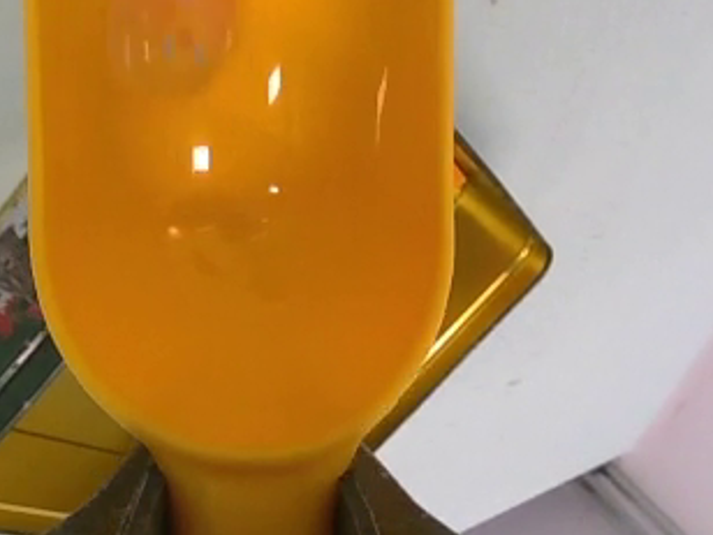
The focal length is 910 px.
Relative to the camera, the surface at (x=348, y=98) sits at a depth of 12 cm.
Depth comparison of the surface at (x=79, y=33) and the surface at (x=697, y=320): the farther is the surface at (x=697, y=320).
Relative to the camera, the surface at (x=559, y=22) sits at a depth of 35 cm.
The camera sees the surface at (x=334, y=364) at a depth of 12 cm.
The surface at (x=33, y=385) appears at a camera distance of 22 cm.
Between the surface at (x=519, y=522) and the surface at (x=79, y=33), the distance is 74 cm.
